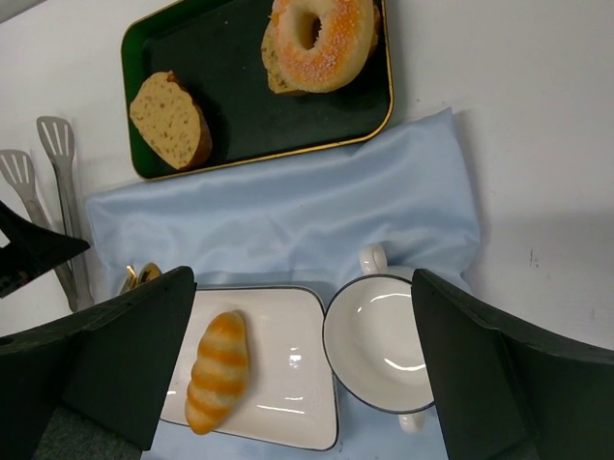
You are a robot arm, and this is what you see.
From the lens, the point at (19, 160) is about 59.8 cm away.
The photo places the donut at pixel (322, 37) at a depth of 27.6 cm.
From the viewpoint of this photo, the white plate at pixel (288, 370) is 36.5 cm away.
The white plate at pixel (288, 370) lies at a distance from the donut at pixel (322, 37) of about 29.2 cm.
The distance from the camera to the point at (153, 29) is 42.5 cm.
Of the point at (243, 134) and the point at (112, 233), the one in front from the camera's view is the point at (243, 134).
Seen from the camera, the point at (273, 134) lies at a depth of 37.2 cm.
